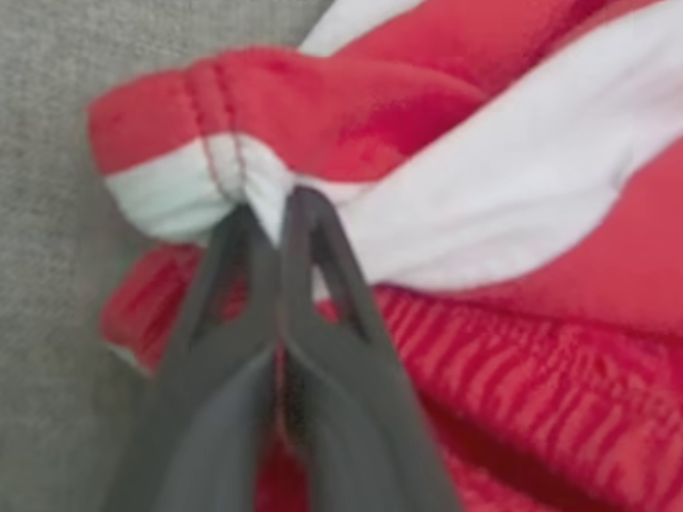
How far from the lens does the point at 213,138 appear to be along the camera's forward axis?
0.330 ft

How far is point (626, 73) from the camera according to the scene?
15.1cm

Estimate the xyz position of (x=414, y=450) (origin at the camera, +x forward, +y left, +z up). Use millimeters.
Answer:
(70, -6, -15)

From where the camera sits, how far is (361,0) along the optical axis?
156 mm

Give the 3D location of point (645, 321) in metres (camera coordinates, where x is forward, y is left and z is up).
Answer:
(0.140, -0.049, -0.010)

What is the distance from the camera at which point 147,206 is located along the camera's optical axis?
4.02 inches

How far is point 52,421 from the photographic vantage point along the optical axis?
0.109 meters

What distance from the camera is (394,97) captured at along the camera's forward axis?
0.128 m

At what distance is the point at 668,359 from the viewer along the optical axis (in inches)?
5.78

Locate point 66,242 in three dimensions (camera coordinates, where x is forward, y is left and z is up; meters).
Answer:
(0.116, 0.038, 0.002)

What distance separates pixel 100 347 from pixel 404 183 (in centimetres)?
4.7

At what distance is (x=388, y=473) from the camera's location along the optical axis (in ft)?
0.224

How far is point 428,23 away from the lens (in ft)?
0.507
